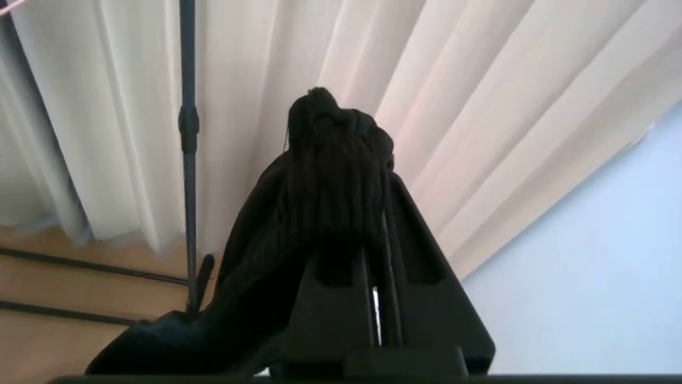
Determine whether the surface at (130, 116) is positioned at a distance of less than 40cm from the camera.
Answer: Nope.
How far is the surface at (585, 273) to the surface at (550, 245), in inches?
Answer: About 5.3in.
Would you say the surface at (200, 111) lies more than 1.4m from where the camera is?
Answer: Nope.
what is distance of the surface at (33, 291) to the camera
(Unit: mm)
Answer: Looks like 1058mm.
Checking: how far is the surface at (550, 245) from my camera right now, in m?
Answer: Approximately 1.008m.
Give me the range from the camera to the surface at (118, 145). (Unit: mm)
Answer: About 957mm.
